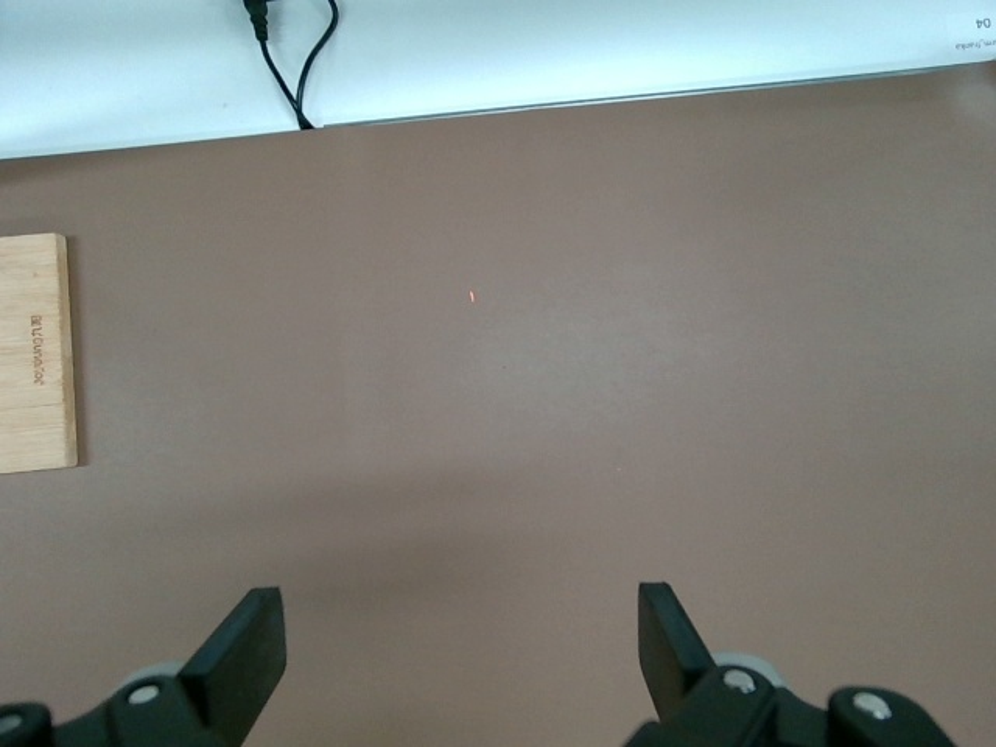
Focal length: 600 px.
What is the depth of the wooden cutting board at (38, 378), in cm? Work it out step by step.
Actual size ≈ 23.4 cm
Opposite edges: (38, 235), (38, 469)
Apparent size = 469 − 235 = 234 px
Distance from the camera = focal length × actual size / apparent size = 600 × 23.4 / 234 = 60.0 cm
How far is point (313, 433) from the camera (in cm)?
61.2
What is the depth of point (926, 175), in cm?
62.9
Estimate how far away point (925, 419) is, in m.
0.615
